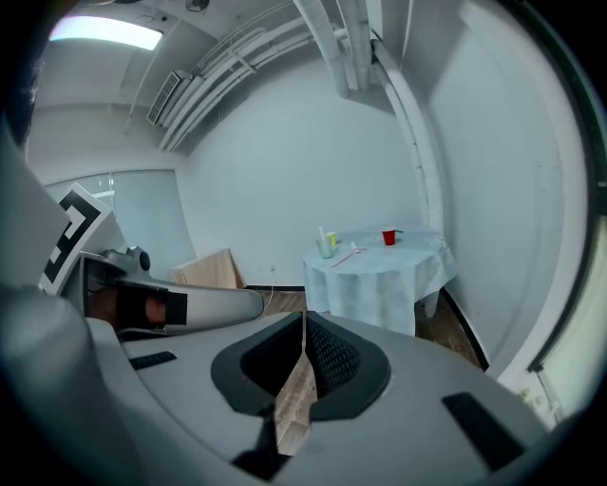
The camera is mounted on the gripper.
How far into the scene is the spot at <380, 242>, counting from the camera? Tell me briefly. The spot at <380, 242> appears at a camera distance of 28.1 in.
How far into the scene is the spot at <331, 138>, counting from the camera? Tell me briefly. The spot at <331, 138> appears at a camera distance of 45.7 in.
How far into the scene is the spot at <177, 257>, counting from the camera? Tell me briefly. The spot at <177, 257> appears at a camera distance of 72.9 in.
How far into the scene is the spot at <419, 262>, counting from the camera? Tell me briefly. The spot at <419, 262> appears at a camera distance of 16.4 in.
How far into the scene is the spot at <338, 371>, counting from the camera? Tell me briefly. The spot at <338, 371> appears at a camera distance of 2.5 in.
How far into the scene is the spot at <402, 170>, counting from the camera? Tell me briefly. The spot at <402, 170> appears at a camera distance of 40.3 in.
